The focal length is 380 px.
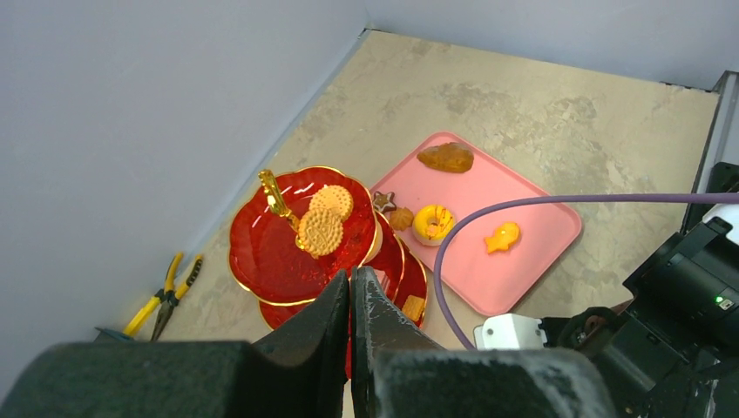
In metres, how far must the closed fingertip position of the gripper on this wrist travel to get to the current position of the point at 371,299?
0.042

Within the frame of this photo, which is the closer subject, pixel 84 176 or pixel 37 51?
pixel 37 51

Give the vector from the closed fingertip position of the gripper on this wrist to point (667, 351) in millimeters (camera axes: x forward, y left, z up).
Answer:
(117, -217, -74)

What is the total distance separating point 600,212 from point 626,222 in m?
0.036

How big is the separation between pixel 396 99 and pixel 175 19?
1.365 feet

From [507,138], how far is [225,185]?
548 millimetres

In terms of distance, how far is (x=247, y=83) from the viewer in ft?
2.323

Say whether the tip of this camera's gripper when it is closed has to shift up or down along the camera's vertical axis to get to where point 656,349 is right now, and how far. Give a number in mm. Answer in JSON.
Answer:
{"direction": "down", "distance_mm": 73}

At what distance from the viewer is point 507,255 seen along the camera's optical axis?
1.871ft

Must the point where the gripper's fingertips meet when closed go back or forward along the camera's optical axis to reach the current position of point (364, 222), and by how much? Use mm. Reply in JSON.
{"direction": "forward", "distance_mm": 239}

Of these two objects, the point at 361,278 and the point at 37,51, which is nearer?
the point at 361,278

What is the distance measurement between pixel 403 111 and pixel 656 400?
60.5 centimetres

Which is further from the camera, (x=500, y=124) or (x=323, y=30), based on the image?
(x=323, y=30)

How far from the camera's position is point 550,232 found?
0.573 metres

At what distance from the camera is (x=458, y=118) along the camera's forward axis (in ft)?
2.367

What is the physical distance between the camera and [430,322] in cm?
55.0

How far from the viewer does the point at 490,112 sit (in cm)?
71.3

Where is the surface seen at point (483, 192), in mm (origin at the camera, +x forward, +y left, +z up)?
(630, -182, 33)

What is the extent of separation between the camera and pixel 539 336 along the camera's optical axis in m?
0.384

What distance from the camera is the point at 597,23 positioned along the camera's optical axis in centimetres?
66.8

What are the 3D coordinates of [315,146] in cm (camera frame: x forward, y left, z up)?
(76.9, 12.3, 13.5)

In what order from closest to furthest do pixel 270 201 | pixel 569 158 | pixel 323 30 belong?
pixel 270 201 < pixel 569 158 < pixel 323 30

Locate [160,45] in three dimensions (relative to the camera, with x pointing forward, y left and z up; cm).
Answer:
(56.3, 32.6, 25.4)

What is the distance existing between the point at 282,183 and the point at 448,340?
1.048ft

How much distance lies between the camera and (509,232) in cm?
57.0

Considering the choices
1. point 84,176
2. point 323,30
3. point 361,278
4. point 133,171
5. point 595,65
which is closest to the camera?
point 361,278

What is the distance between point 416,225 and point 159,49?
0.480m
